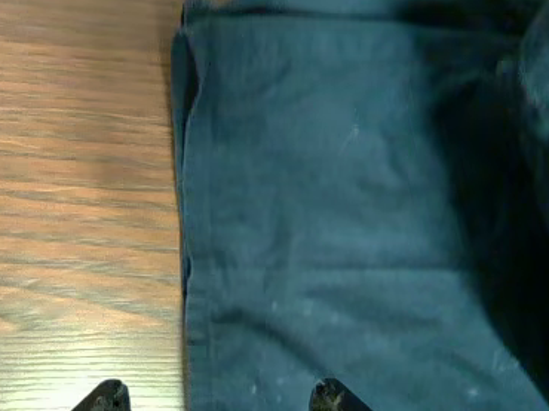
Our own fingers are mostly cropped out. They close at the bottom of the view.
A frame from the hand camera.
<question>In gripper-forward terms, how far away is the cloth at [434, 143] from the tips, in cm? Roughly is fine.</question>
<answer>20 cm.</answer>
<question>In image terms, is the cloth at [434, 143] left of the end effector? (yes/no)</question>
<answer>No.</answer>
